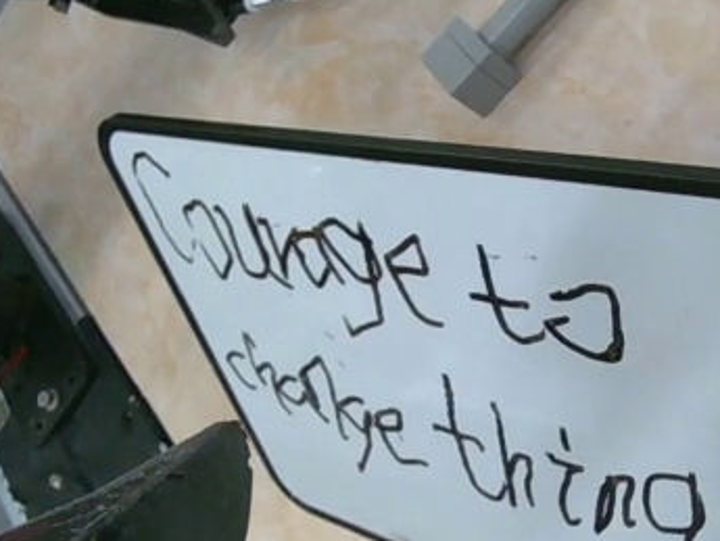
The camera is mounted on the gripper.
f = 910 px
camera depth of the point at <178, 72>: 64 centimetres
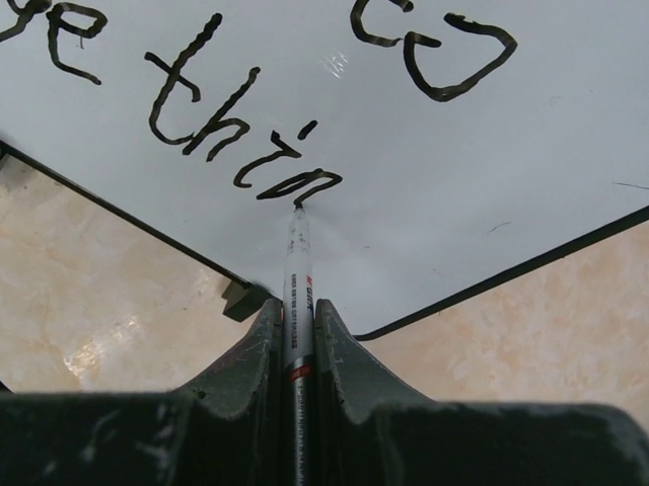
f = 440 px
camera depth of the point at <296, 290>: 13 centimetres
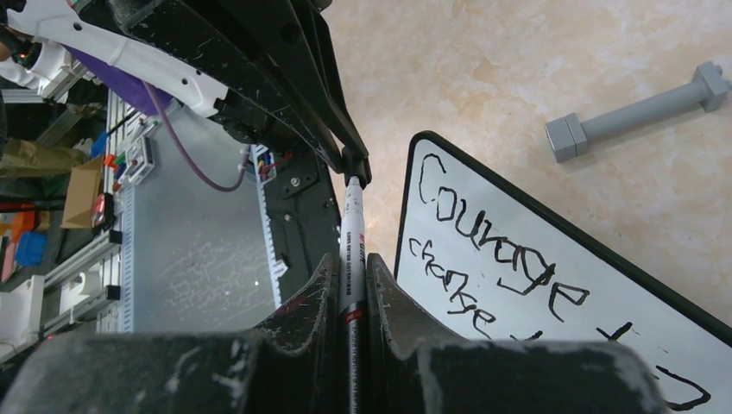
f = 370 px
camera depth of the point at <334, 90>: 20 centimetres
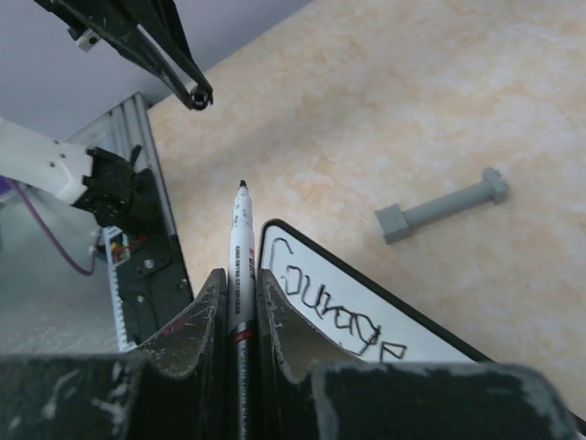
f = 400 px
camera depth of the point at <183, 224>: 61 centimetres
